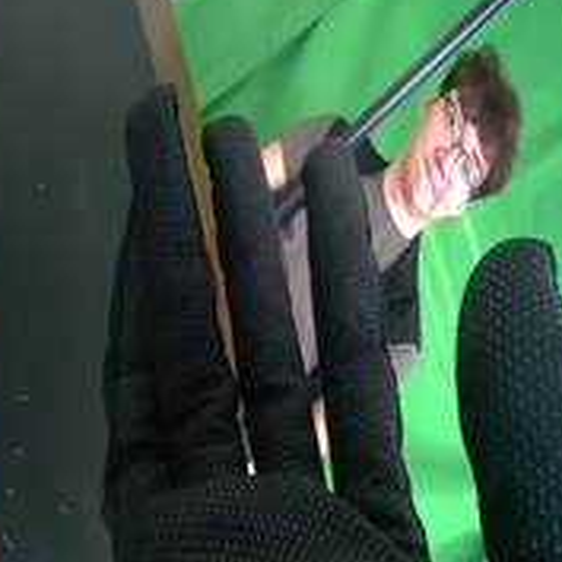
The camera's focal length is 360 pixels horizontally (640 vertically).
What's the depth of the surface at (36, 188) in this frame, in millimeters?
around 228 millimeters

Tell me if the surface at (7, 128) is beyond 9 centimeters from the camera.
yes

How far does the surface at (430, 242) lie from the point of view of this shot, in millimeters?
around 1398 millimeters

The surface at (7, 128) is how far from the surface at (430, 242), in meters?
around 1.391 meters

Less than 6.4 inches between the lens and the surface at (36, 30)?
no

